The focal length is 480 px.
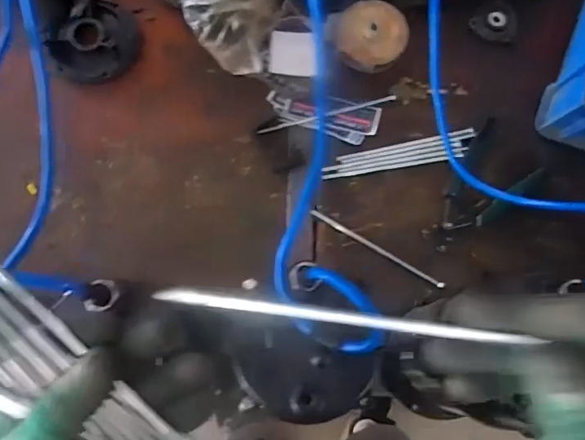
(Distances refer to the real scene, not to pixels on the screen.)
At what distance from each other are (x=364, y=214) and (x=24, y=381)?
45.0 centimetres

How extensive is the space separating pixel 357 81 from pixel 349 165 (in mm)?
126

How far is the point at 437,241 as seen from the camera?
2.037ft

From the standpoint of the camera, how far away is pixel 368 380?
0.346 m

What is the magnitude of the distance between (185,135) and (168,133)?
0.023 metres

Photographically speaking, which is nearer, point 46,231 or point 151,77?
point 46,231

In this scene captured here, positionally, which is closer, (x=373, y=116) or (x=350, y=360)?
(x=350, y=360)

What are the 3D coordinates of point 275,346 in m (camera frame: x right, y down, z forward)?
(-0.012, 0.090, 0.338)

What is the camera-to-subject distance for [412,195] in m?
0.620

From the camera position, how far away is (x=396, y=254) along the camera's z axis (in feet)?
2.017

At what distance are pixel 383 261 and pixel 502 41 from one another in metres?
0.353

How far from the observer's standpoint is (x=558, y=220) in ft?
2.051

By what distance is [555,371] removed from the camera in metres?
0.161

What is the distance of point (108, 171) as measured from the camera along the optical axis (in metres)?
0.628

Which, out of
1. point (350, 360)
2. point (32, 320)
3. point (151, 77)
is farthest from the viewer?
point (151, 77)

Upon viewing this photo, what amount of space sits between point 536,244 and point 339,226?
28.1cm

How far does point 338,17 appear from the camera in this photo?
0.628m

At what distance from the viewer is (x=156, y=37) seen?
0.664 meters

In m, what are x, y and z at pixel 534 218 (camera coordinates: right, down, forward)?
(0.330, -0.001, 0.648)

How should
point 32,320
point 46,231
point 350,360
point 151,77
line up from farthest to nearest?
point 151,77, point 46,231, point 350,360, point 32,320

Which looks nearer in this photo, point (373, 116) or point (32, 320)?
point (32, 320)

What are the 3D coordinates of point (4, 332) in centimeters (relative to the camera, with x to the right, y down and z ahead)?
(-14.3, 5.6, 24.3)

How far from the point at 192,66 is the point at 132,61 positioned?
7.8cm
